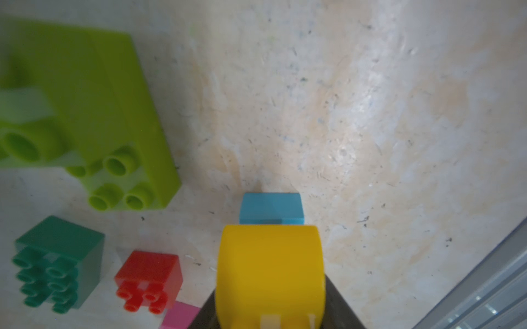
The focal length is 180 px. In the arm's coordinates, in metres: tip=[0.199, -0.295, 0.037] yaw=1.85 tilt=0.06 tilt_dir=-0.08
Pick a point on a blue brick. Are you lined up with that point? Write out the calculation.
Blue brick: pixel (266, 208)
Spot straight below the gripper: (270, 236)
Error right in the picture ≈ -0.002 m
Error up in the picture ≈ 0.033 m
Picture right, in the arm's axes = (cos(yaw), sin(yaw)) = (cos(1.85), sin(1.85)) = (-0.276, 0.961)
Picture up, in the arm's axes = (-sin(yaw), cos(yaw)) = (-0.961, -0.276)
Move = error right × picture right + error up × picture up = -0.002 × (-0.276, 0.961) + 0.033 × (-0.961, -0.276) = (-0.031, -0.011) m
New position = tip + move = (0.199, -0.295) + (-0.031, -0.011) = (0.168, -0.306) m
Distance to move = √((-0.031)² + (-0.011)²) = 0.033 m
Lined up (within 0.02 m)? 0.033 ≥ 0.02, so no
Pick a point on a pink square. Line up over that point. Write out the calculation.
Pink square: pixel (180, 315)
Spot straight below the gripper: (270, 236)
Error right in the picture ≈ -0.077 m
Error up in the picture ≈ -0.082 m
Picture right, in the arm's axes = (cos(yaw), sin(yaw)) = (cos(1.85), sin(1.85)) = (-0.276, 0.961)
Picture up, in the arm's axes = (-sin(yaw), cos(yaw)) = (-0.961, -0.276)
Move = error right × picture right + error up × picture up = -0.077 × (-0.276, 0.961) + (-0.082) × (-0.961, -0.276) = (0.100, -0.051) m
New position = tip + move = (0.199, -0.295) + (0.100, -0.051) = (0.299, -0.346) m
Distance to move = √(0.100² + (-0.051)²) = 0.112 m
Lined up before moving (within 0.02 m)? 0.112 ≥ 0.02, so no
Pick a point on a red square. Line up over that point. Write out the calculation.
Red square: pixel (149, 278)
Spot straight below the gripper: (270, 236)
Error right in the picture ≈ -0.076 m
Error up in the picture ≈ -0.019 m
Picture right, in the arm's axes = (cos(yaw), sin(yaw)) = (cos(1.85), sin(1.85)) = (-0.276, 0.961)
Picture up, in the arm's axes = (-sin(yaw), cos(yaw)) = (-0.961, -0.276)
Move = error right × picture right + error up × picture up = -0.076 × (-0.276, 0.961) + (-0.019) × (-0.961, -0.276) = (0.039, -0.068) m
New position = tip + move = (0.199, -0.295) + (0.039, -0.068) = (0.238, -0.363) m
Distance to move = √(0.039² + (-0.068)²) = 0.078 m
Lined up before moving (within 0.02 m)? 0.078 ≥ 0.02, so no
